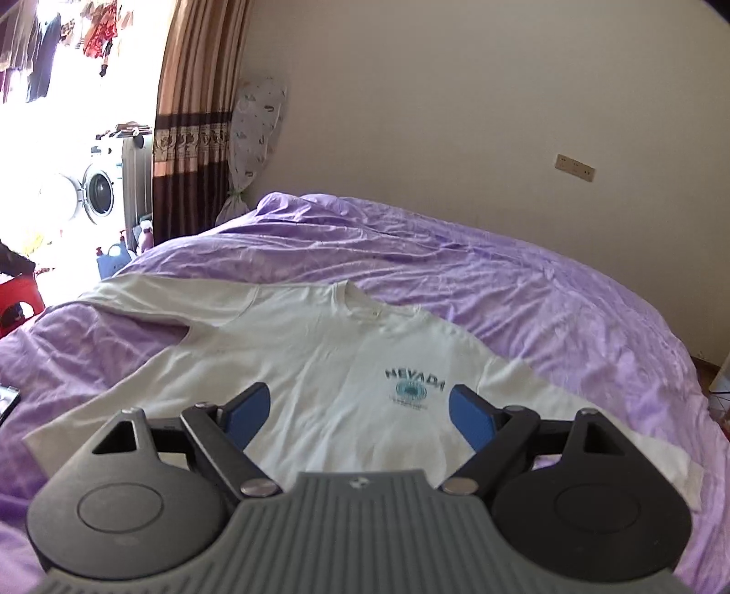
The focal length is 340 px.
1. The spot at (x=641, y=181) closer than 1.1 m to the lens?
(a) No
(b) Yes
(a)
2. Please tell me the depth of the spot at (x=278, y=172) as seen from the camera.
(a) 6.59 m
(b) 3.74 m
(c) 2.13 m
(c)
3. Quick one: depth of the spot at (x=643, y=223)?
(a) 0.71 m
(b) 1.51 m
(b)
